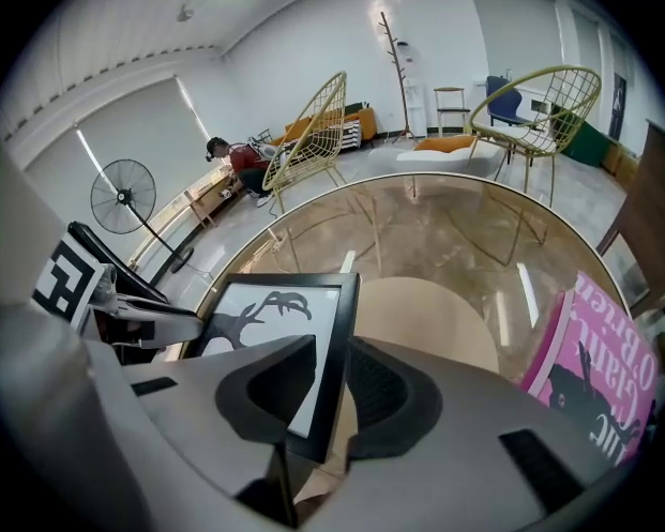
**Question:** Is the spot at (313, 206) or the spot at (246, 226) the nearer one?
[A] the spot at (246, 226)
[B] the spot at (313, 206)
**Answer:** B

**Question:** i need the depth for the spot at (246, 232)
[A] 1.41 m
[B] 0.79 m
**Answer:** A

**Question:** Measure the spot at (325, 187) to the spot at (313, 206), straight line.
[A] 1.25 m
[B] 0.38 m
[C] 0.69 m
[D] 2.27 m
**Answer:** A

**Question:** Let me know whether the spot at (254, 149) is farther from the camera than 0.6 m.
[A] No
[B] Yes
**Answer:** B

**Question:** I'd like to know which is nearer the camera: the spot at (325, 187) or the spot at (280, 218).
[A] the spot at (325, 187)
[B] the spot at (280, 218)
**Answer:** B

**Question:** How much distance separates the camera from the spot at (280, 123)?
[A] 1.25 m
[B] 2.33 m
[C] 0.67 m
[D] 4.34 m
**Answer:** B

